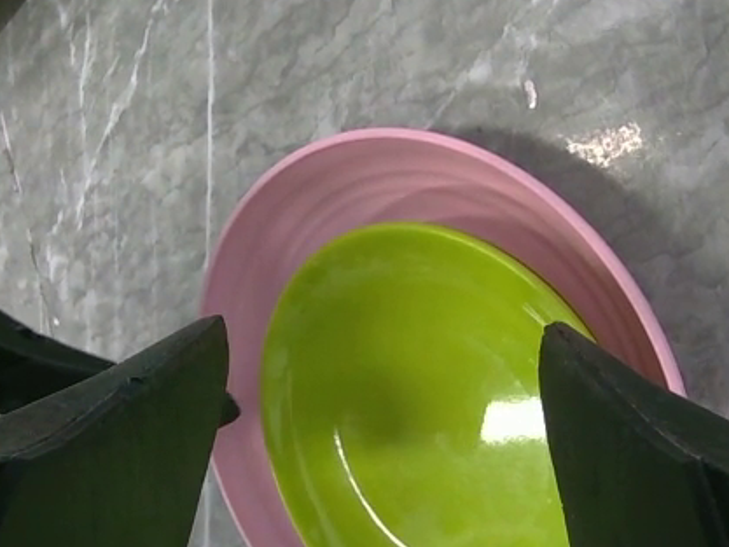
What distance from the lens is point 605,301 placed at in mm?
189

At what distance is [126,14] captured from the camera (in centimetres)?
33.8

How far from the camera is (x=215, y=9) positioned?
0.297 m

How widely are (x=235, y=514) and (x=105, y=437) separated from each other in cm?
21.4

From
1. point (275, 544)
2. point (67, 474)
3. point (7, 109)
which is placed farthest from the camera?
point (7, 109)

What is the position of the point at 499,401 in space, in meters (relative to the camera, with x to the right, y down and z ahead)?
(0.042, 0.040, 0.216)

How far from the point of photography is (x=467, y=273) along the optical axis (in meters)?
0.206

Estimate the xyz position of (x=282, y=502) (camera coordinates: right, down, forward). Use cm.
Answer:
(-3.4, 9.6, 29.3)

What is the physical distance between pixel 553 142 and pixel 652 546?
0.500 feet

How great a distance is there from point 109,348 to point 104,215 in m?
0.075

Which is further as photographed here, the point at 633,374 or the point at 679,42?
the point at 679,42

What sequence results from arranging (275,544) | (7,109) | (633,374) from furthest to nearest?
1. (7,109)
2. (275,544)
3. (633,374)

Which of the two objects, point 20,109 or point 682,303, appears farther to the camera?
point 20,109

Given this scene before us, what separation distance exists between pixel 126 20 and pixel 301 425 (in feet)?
0.711

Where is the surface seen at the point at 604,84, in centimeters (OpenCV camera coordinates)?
(7.1, -5.6, 19.8)

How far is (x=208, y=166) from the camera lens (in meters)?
0.314

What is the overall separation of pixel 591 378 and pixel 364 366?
148mm

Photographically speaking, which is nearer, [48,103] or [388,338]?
[388,338]

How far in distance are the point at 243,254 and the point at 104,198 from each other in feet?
0.448

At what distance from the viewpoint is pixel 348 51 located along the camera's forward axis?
0.255m

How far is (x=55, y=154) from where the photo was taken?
1.306ft

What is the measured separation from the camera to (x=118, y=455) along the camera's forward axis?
0.097m

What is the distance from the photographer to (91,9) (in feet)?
1.165
